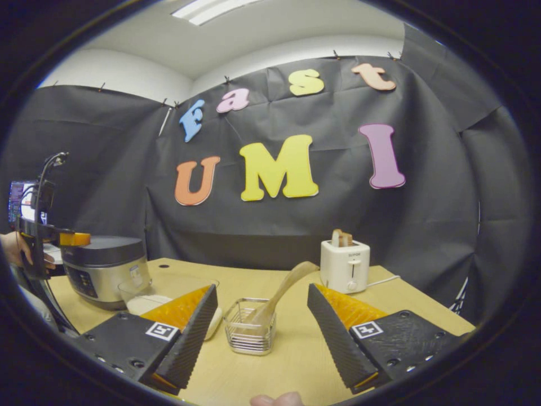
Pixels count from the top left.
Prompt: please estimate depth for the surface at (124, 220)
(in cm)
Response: 91.2

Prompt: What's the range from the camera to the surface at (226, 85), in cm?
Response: 104.1

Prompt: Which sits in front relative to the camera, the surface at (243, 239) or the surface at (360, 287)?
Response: surface at (360, 287)

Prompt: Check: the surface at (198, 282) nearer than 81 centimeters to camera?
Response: Yes.

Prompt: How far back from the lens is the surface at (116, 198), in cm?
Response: 88.1

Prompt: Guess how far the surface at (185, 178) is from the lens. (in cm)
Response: 99.1

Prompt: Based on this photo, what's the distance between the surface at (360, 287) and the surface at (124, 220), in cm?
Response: 134.9

